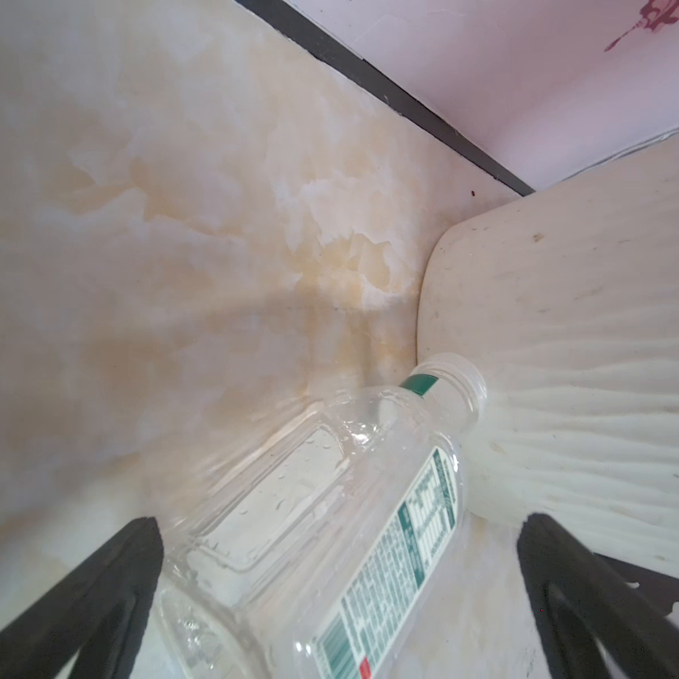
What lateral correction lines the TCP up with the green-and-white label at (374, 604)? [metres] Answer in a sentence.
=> The left-right offset of the green-and-white label at (374, 604) with respect to the end effector is 0.011 metres right.
